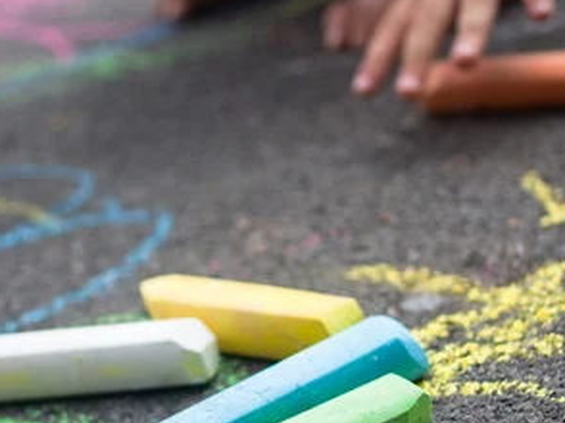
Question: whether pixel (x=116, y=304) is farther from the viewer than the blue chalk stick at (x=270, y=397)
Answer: yes

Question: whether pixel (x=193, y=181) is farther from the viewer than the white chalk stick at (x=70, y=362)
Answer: yes

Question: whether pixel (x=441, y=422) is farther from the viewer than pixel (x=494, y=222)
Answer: no

